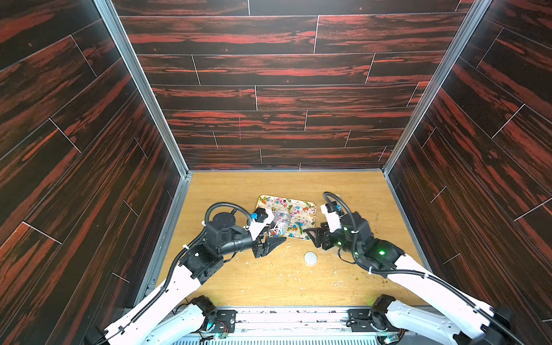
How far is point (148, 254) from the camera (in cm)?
92.4
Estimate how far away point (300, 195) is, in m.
1.114
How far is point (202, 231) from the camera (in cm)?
53.3
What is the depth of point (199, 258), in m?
0.513
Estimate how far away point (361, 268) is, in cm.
54.9
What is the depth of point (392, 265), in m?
0.504
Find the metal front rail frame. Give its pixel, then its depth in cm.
(257, 325), 75.0 cm
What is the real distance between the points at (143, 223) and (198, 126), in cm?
50.2
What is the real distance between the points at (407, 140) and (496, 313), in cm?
85.1
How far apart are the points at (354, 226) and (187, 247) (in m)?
0.432
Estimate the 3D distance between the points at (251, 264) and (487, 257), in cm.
80.4
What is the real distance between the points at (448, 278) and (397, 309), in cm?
37.8
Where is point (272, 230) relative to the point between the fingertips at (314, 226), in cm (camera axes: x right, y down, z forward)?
-14.9, -0.9, -12.0
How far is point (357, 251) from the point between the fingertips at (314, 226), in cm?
21.5
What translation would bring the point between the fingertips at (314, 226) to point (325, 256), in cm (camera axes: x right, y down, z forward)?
7.6, 15.3, 14.8
